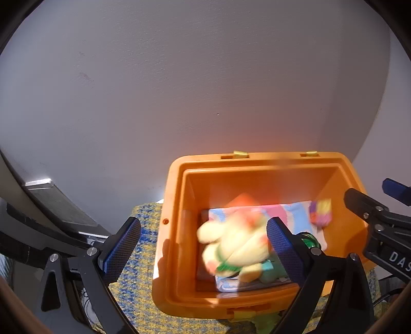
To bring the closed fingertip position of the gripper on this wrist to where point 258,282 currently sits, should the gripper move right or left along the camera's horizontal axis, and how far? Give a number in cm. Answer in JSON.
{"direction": "right", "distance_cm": 8.1}

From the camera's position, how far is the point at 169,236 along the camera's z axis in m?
0.151

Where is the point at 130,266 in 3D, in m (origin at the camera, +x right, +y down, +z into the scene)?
(-0.138, 0.176, 0.231)

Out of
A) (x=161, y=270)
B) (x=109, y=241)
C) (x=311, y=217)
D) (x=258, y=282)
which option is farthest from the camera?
(x=311, y=217)

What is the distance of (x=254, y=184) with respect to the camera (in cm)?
24.0

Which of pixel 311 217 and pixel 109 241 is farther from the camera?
pixel 311 217

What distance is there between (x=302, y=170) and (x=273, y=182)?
0.176 feet

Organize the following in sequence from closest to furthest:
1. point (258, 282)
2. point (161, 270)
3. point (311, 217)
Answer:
point (161, 270) < point (258, 282) < point (311, 217)

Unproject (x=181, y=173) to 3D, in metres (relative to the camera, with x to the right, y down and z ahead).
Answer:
(-0.032, 0.001, 0.212)

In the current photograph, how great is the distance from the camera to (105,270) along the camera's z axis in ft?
0.176

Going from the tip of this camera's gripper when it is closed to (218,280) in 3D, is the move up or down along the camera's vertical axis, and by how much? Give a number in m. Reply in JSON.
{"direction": "down", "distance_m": 0.136}

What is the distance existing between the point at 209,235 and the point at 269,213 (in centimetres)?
13.4

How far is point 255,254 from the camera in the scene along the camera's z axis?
0.174m

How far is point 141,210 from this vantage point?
32.2 centimetres

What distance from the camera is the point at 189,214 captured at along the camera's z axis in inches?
8.45

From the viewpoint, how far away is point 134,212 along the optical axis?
0.323 m

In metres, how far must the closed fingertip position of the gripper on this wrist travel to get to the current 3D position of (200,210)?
0.168

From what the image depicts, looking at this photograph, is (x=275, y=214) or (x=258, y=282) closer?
(x=258, y=282)

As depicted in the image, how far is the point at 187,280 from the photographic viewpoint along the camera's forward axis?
0.563 ft

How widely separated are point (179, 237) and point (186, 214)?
0.042 m

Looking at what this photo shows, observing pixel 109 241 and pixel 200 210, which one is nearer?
pixel 109 241

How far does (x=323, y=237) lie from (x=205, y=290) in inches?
9.89

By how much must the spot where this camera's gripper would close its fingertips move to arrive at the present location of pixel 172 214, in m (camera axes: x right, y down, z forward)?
(-0.035, 0.012, 0.034)

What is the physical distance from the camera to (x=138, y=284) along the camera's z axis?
0.684 feet

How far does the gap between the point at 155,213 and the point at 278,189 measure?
0.809 ft

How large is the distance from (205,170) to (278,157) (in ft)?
0.355

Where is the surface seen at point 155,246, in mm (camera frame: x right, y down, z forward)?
(-93, 139, 262)
